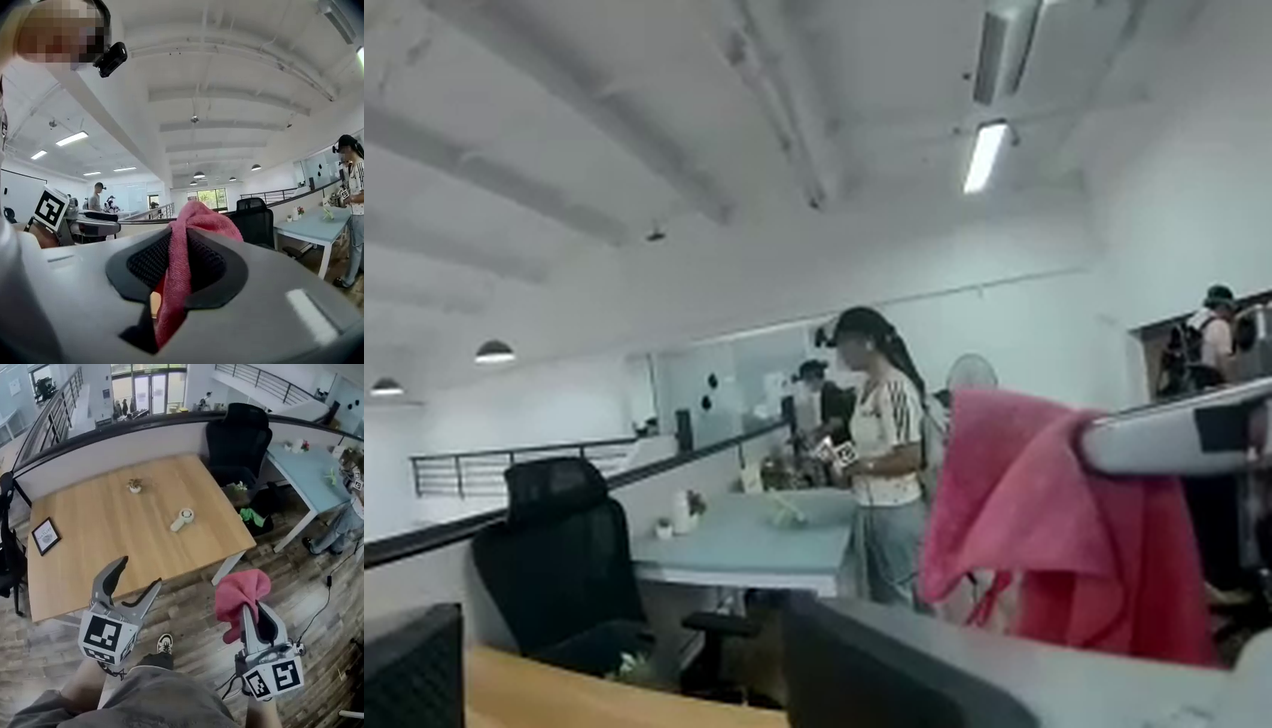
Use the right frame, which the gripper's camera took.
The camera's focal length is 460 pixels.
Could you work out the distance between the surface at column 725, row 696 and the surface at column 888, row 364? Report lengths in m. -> 1.4 metres
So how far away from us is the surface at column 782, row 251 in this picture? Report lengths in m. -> 5.7 metres
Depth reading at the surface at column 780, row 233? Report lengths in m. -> 5.7 metres
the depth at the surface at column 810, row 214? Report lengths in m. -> 5.7 metres
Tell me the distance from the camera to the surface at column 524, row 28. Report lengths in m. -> 2.1 metres
